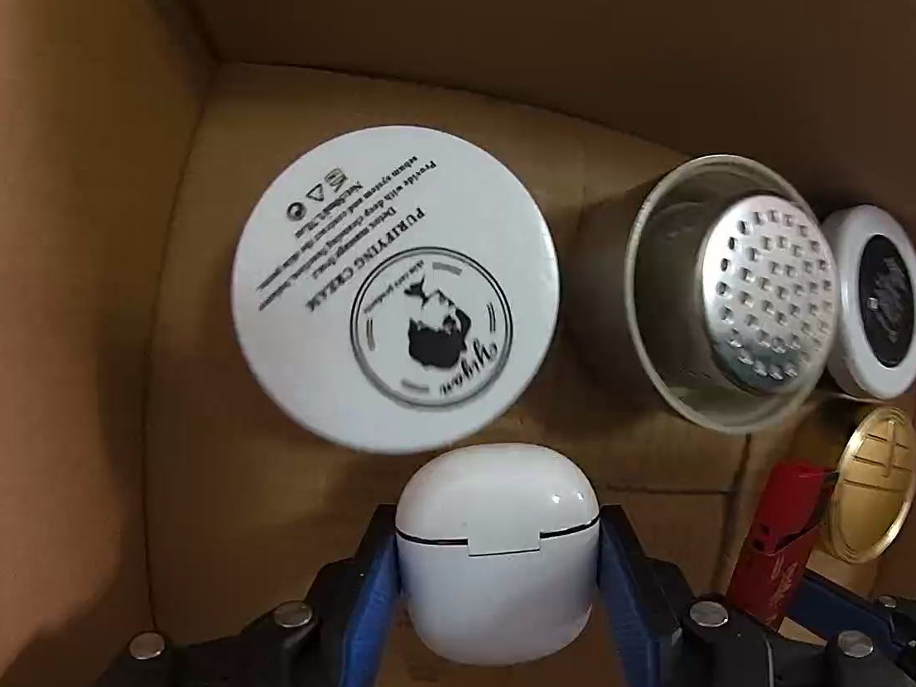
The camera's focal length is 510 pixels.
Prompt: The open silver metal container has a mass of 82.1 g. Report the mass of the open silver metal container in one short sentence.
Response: The open silver metal container has a mass of 82.1 g.

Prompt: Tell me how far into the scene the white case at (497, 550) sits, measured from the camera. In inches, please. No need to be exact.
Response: Around 4 inches

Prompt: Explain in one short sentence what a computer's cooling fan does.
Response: It moves air through the computer to carry heat away from its components.

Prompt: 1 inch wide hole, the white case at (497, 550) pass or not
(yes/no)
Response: No

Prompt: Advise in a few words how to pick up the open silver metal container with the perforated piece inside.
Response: Grip its rim and keep it upright.

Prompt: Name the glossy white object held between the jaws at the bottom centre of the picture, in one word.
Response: Case

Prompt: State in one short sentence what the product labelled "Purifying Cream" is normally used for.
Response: It is normally used for cleansing and caring for the skin.

